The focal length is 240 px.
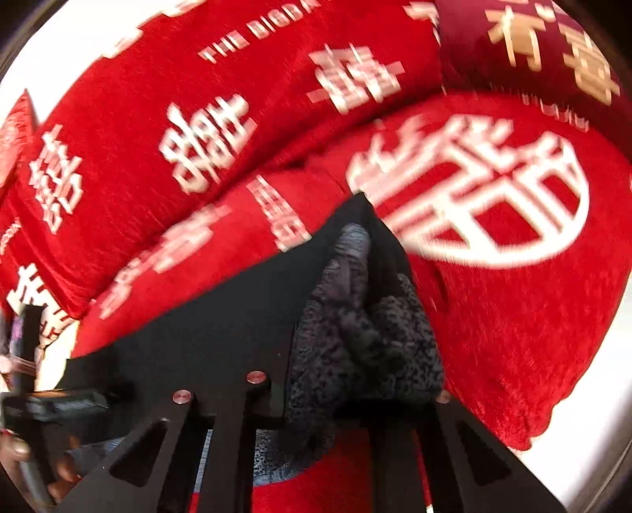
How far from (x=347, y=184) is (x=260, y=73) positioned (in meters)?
0.283

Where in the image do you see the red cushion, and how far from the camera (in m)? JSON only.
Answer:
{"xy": [514, 336], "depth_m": 0.108}

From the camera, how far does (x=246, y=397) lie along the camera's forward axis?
0.072m

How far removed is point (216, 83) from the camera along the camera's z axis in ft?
1.068

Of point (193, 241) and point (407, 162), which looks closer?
point (407, 162)

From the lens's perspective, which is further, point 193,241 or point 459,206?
point 193,241

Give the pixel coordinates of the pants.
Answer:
(356,316)

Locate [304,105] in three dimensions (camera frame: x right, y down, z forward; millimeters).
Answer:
(-12, -280, 350)

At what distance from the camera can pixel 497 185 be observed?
0.553ft

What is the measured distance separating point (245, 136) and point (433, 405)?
1.478 ft

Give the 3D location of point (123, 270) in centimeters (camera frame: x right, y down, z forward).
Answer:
(-44.4, 0.1, 45.6)

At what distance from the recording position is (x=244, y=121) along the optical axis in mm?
368

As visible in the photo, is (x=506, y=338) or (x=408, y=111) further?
(x=408, y=111)

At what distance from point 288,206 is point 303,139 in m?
0.176

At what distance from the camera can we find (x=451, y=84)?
1.206ft

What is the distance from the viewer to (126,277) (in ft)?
1.383

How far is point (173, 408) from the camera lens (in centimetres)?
6.3

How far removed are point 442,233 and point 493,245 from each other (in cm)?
4.6

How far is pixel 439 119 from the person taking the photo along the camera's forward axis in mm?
279
